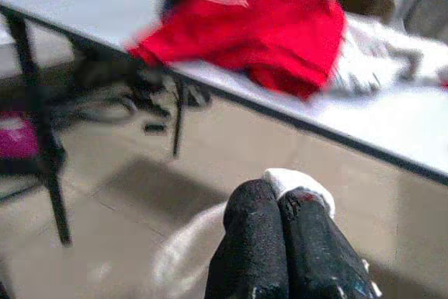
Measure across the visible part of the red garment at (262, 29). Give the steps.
Real span ≈ 22.7 cm
Opposite edges: (175, 11), (339, 46)
Span in the image = √((339 - 175)² + (46 - 11)²) = 168 px
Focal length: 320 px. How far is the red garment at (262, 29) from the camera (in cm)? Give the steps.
Depth = focal length × real span / span in the image = 320 × 22.7 / 168 = 43.2 cm
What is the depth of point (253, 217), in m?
0.072
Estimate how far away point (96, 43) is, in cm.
44.2
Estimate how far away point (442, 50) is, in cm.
57.3
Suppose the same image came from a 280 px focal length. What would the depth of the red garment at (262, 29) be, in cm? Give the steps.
Depth = focal length × real span / span in the image = 280 × 22.7 / 168 = 37.8 cm
